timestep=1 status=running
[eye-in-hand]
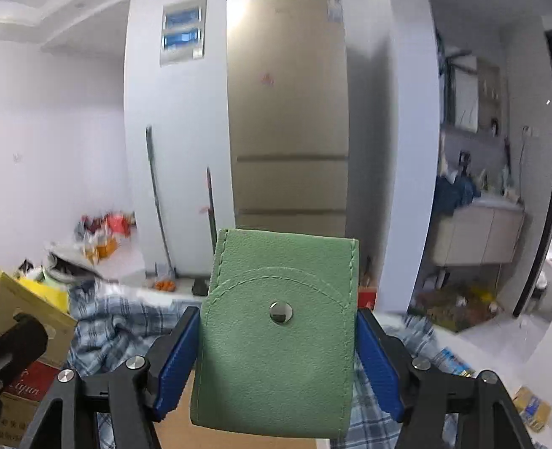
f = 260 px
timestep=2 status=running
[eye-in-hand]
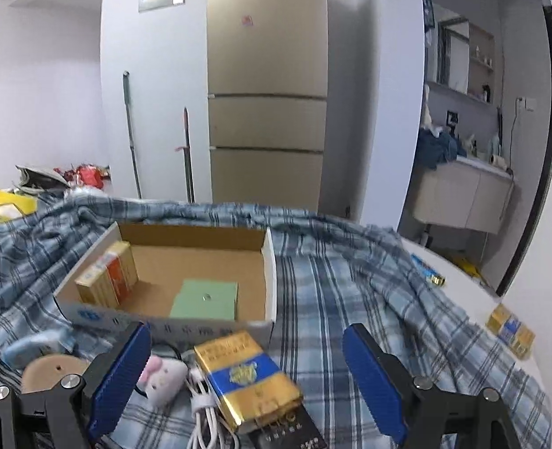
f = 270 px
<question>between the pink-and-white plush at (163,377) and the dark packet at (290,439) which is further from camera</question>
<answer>pink-and-white plush</answer>
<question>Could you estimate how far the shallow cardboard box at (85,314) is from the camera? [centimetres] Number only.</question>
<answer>22.1</answer>
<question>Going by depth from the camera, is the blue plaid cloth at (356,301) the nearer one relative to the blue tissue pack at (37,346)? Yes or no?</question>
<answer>no</answer>
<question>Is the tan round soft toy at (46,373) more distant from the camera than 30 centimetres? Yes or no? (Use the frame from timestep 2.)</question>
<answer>no</answer>
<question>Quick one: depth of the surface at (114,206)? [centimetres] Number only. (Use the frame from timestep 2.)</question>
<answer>45.0</answer>
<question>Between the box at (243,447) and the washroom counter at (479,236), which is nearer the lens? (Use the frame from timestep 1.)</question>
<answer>box</answer>
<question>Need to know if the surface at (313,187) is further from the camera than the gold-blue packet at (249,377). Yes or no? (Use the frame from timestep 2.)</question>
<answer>yes</answer>
